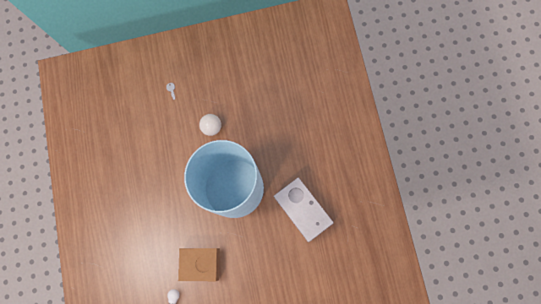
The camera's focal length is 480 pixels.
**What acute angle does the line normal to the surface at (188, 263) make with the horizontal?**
90 degrees

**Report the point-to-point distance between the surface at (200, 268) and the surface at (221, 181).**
18 cm

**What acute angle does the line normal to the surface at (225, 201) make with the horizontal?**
90 degrees

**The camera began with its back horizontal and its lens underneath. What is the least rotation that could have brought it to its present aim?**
13 degrees

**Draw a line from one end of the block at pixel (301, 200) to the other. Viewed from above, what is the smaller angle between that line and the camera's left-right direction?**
53 degrees

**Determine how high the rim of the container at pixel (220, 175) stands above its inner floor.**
17 cm

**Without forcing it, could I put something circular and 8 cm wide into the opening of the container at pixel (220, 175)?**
Yes

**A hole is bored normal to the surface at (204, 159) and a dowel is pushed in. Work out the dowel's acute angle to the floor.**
1 degree

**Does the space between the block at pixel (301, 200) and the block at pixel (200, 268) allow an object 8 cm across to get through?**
Yes

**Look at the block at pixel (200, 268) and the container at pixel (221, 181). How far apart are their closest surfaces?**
7 cm

